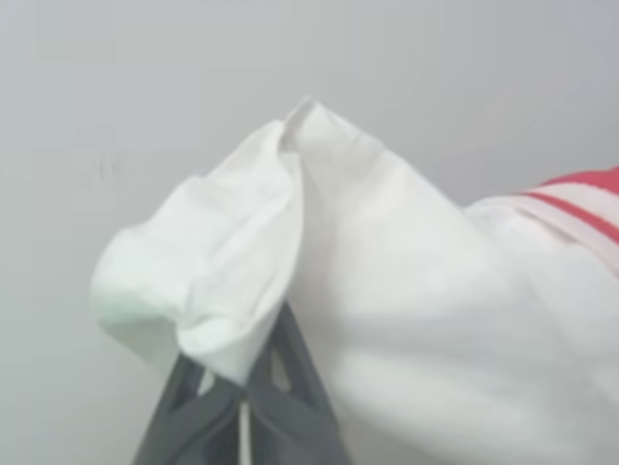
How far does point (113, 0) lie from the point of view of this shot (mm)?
521 millimetres.

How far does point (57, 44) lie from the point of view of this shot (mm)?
516 millimetres.

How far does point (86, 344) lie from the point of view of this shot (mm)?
595 millimetres.

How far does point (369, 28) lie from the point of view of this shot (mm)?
595 millimetres.

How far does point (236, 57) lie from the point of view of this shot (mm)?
564 millimetres.

